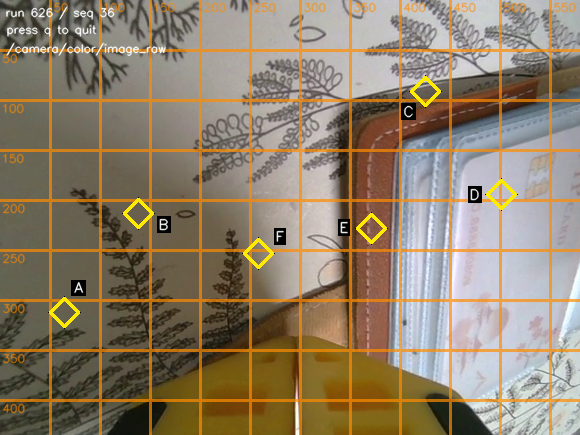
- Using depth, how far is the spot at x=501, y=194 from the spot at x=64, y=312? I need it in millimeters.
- Approximately 97 mm.
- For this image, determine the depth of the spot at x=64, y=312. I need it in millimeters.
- Approximately 70 mm.
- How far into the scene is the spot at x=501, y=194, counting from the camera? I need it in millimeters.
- Approximately 95 mm.
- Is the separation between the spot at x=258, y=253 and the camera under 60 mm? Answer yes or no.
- No.
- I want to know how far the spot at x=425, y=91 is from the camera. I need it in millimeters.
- Approximately 88 mm.
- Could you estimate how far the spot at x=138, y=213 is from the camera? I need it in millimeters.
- Approximately 69 mm.
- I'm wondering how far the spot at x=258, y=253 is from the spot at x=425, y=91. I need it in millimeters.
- Approximately 52 mm.
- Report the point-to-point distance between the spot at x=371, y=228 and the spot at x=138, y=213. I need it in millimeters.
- Approximately 49 mm.
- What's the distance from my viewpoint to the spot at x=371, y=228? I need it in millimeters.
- Approximately 89 mm.
